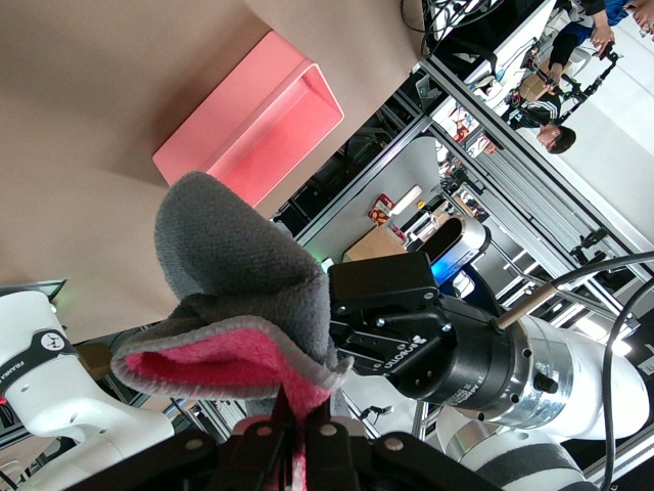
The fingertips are 458 mm off the table.
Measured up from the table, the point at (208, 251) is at 395 mm.
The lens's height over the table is 451 mm.
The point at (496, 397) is 545 mm above the table.
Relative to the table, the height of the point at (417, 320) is 470 mm.
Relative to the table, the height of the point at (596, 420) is 619 mm.
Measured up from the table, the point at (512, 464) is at 605 mm.
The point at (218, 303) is 410 mm above the table.
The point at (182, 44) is 0 mm above the table.
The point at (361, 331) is 453 mm above the table.
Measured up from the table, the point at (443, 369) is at 504 mm.
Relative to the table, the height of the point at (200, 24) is 0 mm.
